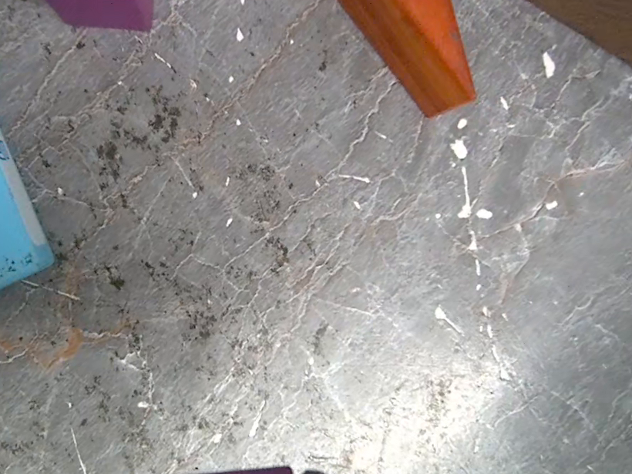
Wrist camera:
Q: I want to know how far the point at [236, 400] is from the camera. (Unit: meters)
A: 0.159 m.
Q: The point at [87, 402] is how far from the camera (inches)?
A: 5.9 in.
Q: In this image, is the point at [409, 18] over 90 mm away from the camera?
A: Yes.
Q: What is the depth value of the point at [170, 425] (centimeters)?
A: 15.5 cm.
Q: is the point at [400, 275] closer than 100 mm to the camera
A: No.
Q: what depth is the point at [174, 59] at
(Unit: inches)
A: 5.9 in.
